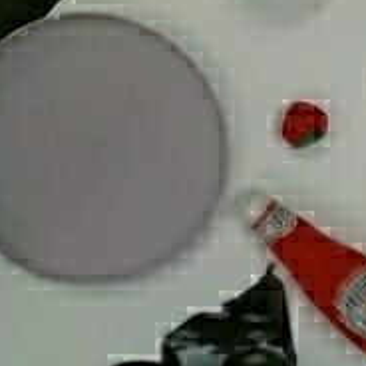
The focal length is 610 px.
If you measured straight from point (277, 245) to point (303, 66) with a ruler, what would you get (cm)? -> 17.2
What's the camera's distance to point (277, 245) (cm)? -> 56.1
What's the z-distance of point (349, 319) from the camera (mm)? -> 521
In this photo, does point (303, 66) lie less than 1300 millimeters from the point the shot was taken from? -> yes
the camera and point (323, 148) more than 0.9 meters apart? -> no
